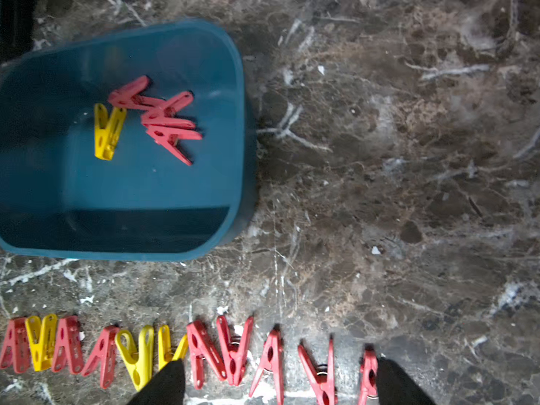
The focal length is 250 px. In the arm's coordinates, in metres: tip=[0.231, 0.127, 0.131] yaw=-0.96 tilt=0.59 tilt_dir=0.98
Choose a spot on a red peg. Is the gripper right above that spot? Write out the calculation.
Red peg: pixel (16, 350)
Spot straight below the gripper: (312, 303)
Offset right in the picture ≈ -0.326 m
Offset up in the picture ≈ -0.062 m
Picture right, in the arm's axes = (cos(yaw), sin(yaw)) = (cos(-0.96), sin(-0.96)) = (0.574, -0.819)
Picture up, in the arm's axes = (-sin(yaw), cos(yaw)) = (0.819, 0.574)
Move = offset right × picture right + offset up × picture up = -0.326 × (0.574, -0.819) + (-0.062) × (0.819, 0.574) = (-0.238, 0.231) m
Goal = tip + move = (0.231, 0.127) + (-0.238, 0.231) = (-0.007, 0.358) m
Length of the move = √((-0.238)² + 0.231²) = 0.332 m
Lined up (within 0.02 m)? 0.332 ≥ 0.02, so no
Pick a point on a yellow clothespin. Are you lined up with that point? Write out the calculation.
Yellow clothespin: pixel (41, 330)
Spot straight below the gripper: (312, 303)
Offset right in the picture ≈ -0.290 m
Offset up in the picture ≈ -0.040 m
Picture right, in the arm's axes = (cos(yaw), sin(yaw)) = (cos(-0.96), sin(-0.96)) = (0.574, -0.819)
Picture up, in the arm's axes = (-sin(yaw), cos(yaw)) = (0.819, 0.574)
Move = offset right × picture right + offset up × picture up = -0.290 × (0.574, -0.819) + (-0.040) × (0.819, 0.574) = (-0.199, 0.215) m
Goal = tip + move = (0.231, 0.127) + (-0.199, 0.215) = (0.032, 0.342) m
Length of the move = √((-0.199)² + 0.215²) = 0.293 m
Lined up (within 0.02 m)? 0.293 ≥ 0.02, so no
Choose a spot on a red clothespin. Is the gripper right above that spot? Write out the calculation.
Red clothespin: pixel (102, 356)
Spot straight below the gripper: (312, 303)
Offset right in the picture ≈ -0.208 m
Offset up in the picture ≈ -0.057 m
Picture right, in the arm's axes = (cos(yaw), sin(yaw)) = (cos(-0.96), sin(-0.96)) = (0.574, -0.819)
Picture up, in the arm's axes = (-sin(yaw), cos(yaw)) = (0.819, 0.574)
Move = offset right × picture right + offset up × picture up = -0.208 × (0.574, -0.819) + (-0.057) × (0.819, 0.574) = (-0.166, 0.138) m
Goal = tip + move = (0.231, 0.127) + (-0.166, 0.138) = (0.065, 0.265) m
Length of the move = √((-0.166)² + 0.138²) = 0.216 m
Lined up (within 0.02 m)? 0.216 ≥ 0.02, so no
